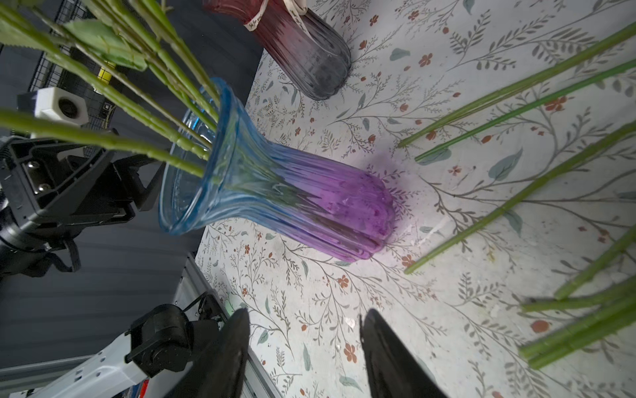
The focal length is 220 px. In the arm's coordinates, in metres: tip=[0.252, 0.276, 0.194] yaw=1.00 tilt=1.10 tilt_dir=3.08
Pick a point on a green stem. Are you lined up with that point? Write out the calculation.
Green stem: pixel (462, 234)
Going straight down, the gripper lands at: (434, 309)
Offset right in the picture ≈ 0.041 m
Offset up in the picture ≈ 0.061 m
Picture right, in the arm's axes = (cos(yaw), sin(yaw)) = (cos(1.00), sin(1.00)) = (0.540, 0.841)
Picture up, in the arm's axes = (-sin(yaw), cos(yaw)) = (-0.841, 0.540)
Move = offset right * picture right + offset up * picture up = 0.041 * (0.540, 0.841) + 0.061 * (-0.841, 0.540) = (-0.029, 0.067) m
Target = tip + move = (0.252, 0.276) + (-0.029, 0.067) = (0.223, 0.343) m
Distance to move = sqrt((-0.029)^2 + 0.067^2) = 0.073 m
Lined up (within 0.02 m)? 0.073 >= 0.02, so no
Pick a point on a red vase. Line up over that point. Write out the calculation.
Red vase: pixel (314, 61)
Going straight down, the gripper lands at: (434, 309)
Offset right in the picture ≈ -0.071 m
Offset up in the picture ≈ 0.314 m
Picture right, in the arm's axes = (cos(yaw), sin(yaw)) = (cos(1.00), sin(1.00)) = (0.540, 0.841)
Picture up, in the arm's axes = (-sin(yaw), cos(yaw)) = (-0.841, 0.540)
Move = offset right * picture right + offset up * picture up = -0.071 * (0.540, 0.841) + 0.314 * (-0.841, 0.540) = (-0.302, 0.110) m
Target = tip + move = (0.252, 0.276) + (-0.302, 0.110) = (-0.050, 0.386) m
Distance to move = sqrt((-0.302)^2 + 0.110^2) = 0.321 m
Lined up already (within 0.02 m)? 0.321 >= 0.02, so no
